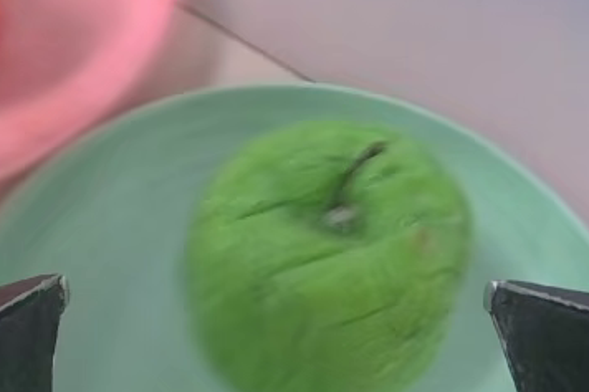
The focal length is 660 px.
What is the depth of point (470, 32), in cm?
27.8
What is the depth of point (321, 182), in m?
0.157
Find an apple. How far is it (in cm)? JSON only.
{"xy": [328, 260], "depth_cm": 14.4}
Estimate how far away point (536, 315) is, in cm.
8.9
